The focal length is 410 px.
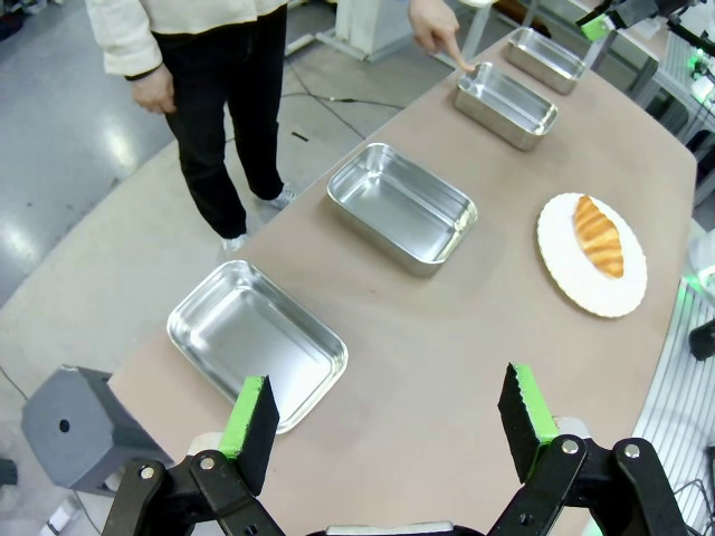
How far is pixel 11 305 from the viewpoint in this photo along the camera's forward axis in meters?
1.311

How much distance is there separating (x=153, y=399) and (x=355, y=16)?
218.7 cm

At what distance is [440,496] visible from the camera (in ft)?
1.370

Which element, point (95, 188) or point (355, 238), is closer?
point (355, 238)

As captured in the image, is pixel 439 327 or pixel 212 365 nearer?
pixel 212 365

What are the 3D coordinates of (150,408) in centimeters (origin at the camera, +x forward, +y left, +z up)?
(42.2, 24.7, -16.0)

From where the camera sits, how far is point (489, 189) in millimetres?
615

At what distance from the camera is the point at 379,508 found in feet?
1.332

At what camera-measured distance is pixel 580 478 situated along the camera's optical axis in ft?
0.278

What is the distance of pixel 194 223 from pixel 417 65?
1.524 meters

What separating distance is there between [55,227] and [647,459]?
2043mm

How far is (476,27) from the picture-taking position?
124.0 cm

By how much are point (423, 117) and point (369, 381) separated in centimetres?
46.0

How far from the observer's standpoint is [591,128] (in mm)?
727

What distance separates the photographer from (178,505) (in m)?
0.088

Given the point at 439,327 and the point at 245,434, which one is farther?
the point at 439,327

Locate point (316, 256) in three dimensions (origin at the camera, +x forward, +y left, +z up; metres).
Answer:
(0.532, 0.053, 0.023)

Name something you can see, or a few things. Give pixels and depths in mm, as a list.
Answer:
- bread [599, 236]: 552 mm
